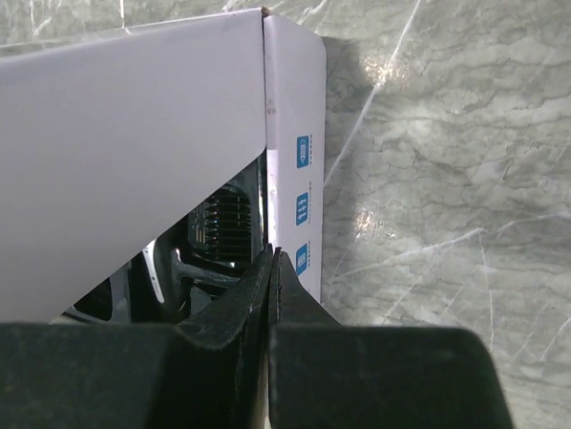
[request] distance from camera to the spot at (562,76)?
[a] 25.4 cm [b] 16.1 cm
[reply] [b] 16.1 cm
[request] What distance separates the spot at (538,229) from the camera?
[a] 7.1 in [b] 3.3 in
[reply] [a] 7.1 in
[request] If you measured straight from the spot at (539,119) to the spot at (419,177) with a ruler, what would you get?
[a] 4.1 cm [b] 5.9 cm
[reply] [b] 5.9 cm
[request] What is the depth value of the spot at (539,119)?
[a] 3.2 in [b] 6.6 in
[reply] [b] 6.6 in
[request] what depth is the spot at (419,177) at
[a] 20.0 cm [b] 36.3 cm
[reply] [a] 20.0 cm
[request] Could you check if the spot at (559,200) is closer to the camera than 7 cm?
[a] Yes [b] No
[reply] [b] No
